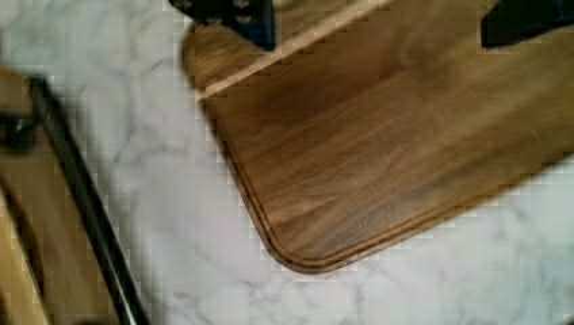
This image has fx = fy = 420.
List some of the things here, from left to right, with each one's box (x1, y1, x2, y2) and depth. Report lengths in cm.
wooden drawer: [0, 68, 148, 325], 38.9 cm
wooden cutting board: [181, 0, 391, 96], 46.2 cm
wooden cutting board: [202, 0, 574, 274], 42.9 cm

